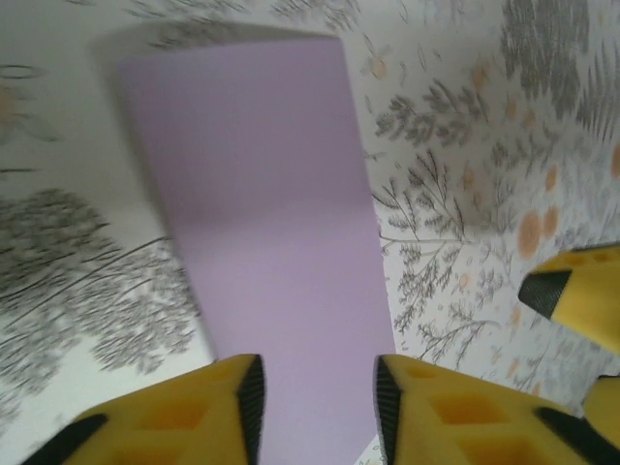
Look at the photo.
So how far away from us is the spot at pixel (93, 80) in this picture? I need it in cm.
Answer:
11.1 cm
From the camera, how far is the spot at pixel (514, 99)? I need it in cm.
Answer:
26.3 cm
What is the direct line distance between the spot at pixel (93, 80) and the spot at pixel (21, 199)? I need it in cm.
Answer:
4.0 cm
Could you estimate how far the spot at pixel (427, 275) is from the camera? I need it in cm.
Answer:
22.6 cm
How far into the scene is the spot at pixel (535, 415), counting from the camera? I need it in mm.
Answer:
62 mm
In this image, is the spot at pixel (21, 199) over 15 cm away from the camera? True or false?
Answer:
False
